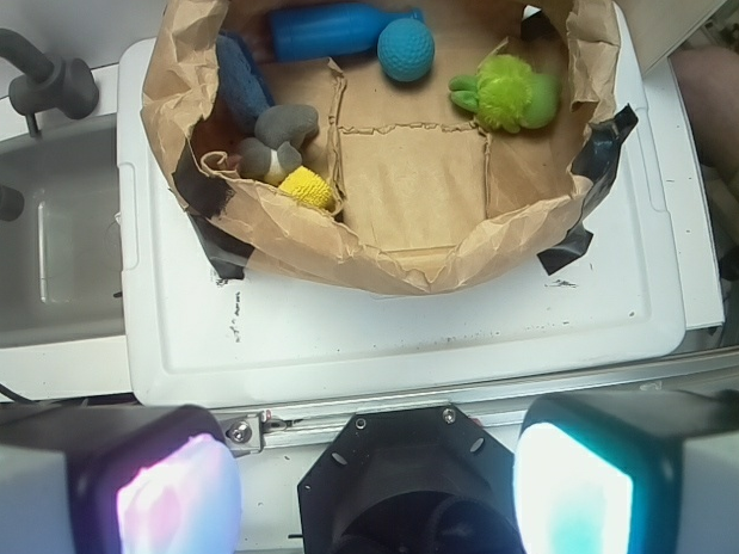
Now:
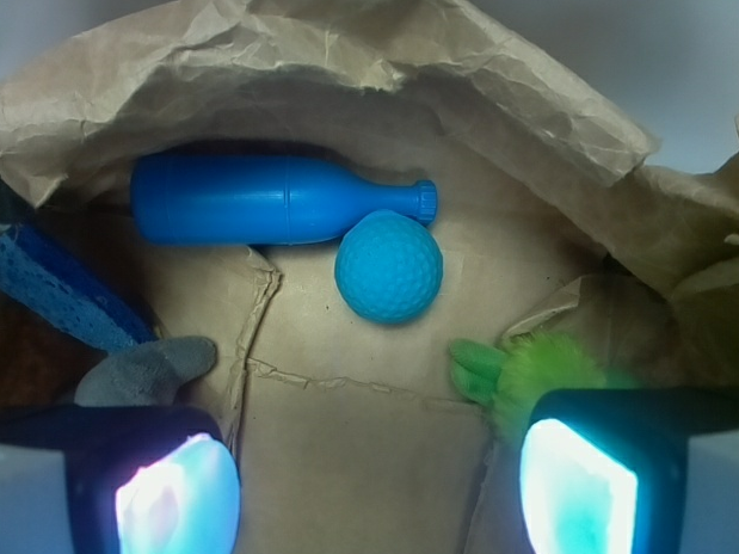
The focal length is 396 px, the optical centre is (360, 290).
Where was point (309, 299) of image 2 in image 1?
[364, 88]
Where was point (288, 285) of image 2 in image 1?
[350, 84]
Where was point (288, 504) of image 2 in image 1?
[377, 202]
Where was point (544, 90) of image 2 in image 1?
out of view
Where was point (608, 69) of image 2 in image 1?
out of view
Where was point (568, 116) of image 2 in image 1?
out of view
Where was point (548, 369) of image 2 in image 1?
[499, 66]
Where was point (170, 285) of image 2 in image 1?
[283, 98]
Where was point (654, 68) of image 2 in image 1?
out of view
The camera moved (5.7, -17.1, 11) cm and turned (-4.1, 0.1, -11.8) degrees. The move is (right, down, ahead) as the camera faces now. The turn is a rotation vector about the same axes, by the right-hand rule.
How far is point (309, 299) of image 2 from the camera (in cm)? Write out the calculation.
In image 1: (364, 88)
Lens distortion: small
With the camera's turn undone = (364, 88) rotated by (4.1, -0.1, 11.8) degrees = (409, 56)
Disparity in y = 56 − 299 = -243 px
Pixels from centre = 56 − 290 = -234 px
Depth = (focal length × move down − pixels from centre × move ahead) / disparity = (396 × (-17.1) − (-234) × 11) / (-243) = (-6771.6 − (-2574)) / (-243) = -4197.6 / (-243) = 17.3 cm
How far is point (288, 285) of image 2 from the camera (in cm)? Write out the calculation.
In image 1: (350, 84)
Lens distortion: small
With the camera's turn undone = (350, 84) rotated by (4.1, -0.1, 11.8) degrees = (396, 49)
Disparity in y = 49 − 285 = -236 px
Pixels from centre = 49 − 290 = -241 px
Depth = (focal length × move down − pixels from centre × move ahead) / disparity = (396 × (-17.1) − (-241) × 11) / (-236) = (-6771.6 − (-2651)) / (-236) = -4120.6 / (-236) = 17.5 cm
